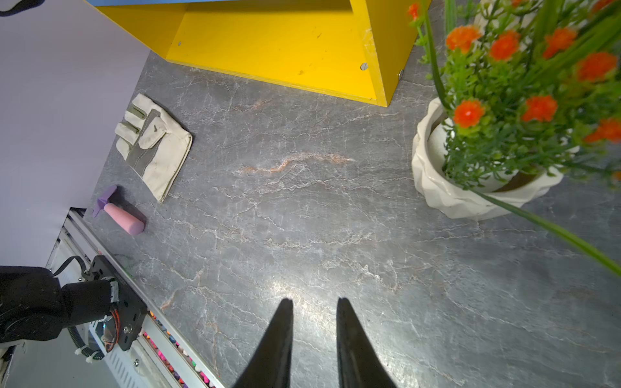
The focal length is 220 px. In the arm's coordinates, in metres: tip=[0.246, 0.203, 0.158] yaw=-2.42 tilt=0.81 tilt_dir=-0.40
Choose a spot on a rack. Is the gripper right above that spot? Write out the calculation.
Rack: at (268, 40)
Going straight down, the gripper lands at: (372, 276)
Error right in the picture ≈ -0.138 m
Error up in the picture ≈ 0.319 m
Picture right, in the arm's axes = (cos(yaw), sin(yaw)) = (cos(-2.42), sin(-2.42)) = (-0.751, -0.661)
Picture up, in the arm's axes = (-sin(yaw), cos(yaw)) = (0.661, -0.751)
Move = error right × picture right + error up × picture up = -0.138 × (-0.751, -0.661) + 0.319 × (0.661, -0.751) = (0.314, -0.148) m
New position = tip + move = (0.246, 0.203) + (0.314, -0.148) = (0.560, 0.055) m
Length of the move = √(0.314² + (-0.148)²) = 0.347 m
Lined up (within 0.02 m)? 0.347 ≥ 0.02, so no
